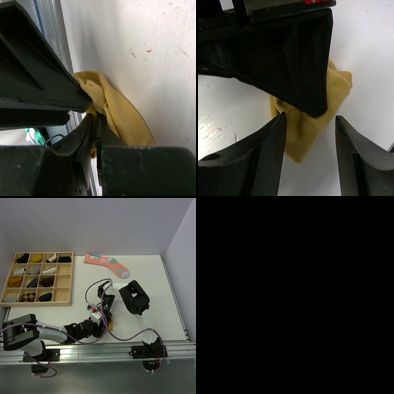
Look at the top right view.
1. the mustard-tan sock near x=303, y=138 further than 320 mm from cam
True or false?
false
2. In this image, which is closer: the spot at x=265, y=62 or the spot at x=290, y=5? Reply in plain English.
I'd say the spot at x=290, y=5.
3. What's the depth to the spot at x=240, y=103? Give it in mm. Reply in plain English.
Its depth is about 178 mm.
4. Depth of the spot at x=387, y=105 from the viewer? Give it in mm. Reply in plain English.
The depth is 201 mm.
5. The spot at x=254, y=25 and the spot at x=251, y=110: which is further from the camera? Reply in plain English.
The more distant is the spot at x=251, y=110.
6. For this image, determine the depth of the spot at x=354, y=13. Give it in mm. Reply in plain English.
Around 212 mm.
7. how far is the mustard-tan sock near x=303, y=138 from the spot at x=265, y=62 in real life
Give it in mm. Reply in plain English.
My estimate is 76 mm.
